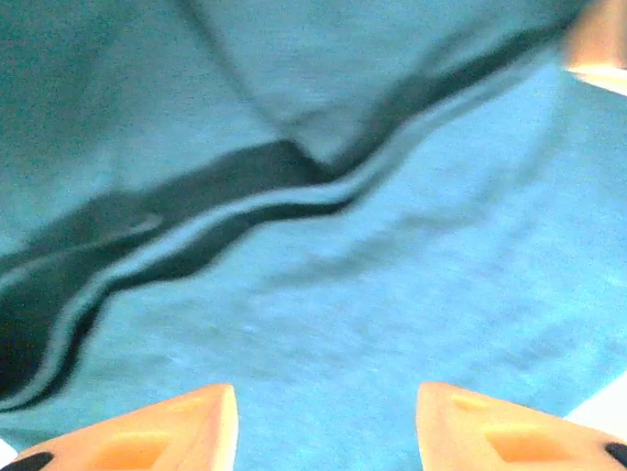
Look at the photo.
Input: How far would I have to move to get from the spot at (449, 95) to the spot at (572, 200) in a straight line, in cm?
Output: They're about 10.0 cm apart.
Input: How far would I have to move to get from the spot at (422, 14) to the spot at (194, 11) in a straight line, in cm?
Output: They're about 9.1 cm apart.
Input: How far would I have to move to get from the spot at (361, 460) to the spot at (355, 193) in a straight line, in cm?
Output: They're about 13.8 cm apart.
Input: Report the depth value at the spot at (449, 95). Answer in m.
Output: Roughly 0.182 m from the viewpoint.
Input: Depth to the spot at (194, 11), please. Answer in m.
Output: About 0.152 m.
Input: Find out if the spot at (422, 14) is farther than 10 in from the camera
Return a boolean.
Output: False
